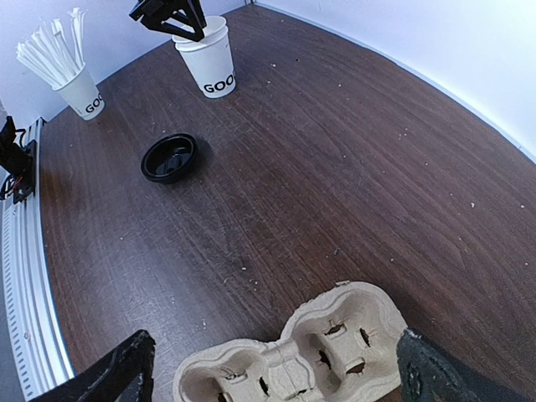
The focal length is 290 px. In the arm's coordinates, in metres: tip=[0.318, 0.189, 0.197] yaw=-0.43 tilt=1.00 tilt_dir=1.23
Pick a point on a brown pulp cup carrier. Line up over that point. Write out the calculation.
Brown pulp cup carrier: at (333, 353)
Where the gripper would land: (300, 358)
Gap right in the picture ≈ 0.031 m
Gap up in the picture ≈ 0.003 m
Picture right, in the arm's axes = (cos(yaw), sin(yaw)) = (cos(-0.43), sin(-0.43)) = (0.909, -0.417)
Picture up, in the arm's axes = (-sin(yaw), cos(yaw)) = (0.417, 0.909)
Move = gap right * picture right + gap up * picture up = 0.031 * (0.909, -0.417) + 0.003 * (0.417, 0.909) = (0.029, -0.010) m
Goal = tip + move = (0.318, 0.189) + (0.029, -0.010) = (0.347, 0.179) m
Length of the move = sqrt(0.029^2 + (-0.010)^2) = 0.031 m
Lined up already (within 0.02 m)? 0.031 >= 0.02, so no
